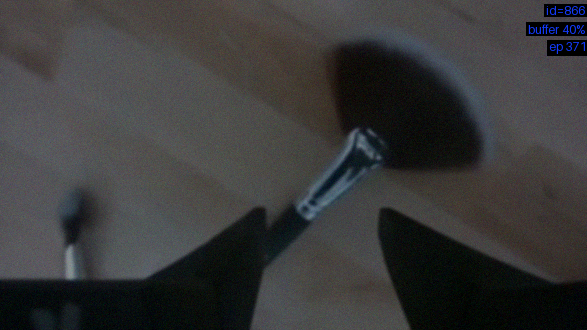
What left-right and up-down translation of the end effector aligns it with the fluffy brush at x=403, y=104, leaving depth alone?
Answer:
right by 34 mm and up by 36 mm
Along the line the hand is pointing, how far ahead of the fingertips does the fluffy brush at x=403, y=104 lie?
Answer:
29 mm
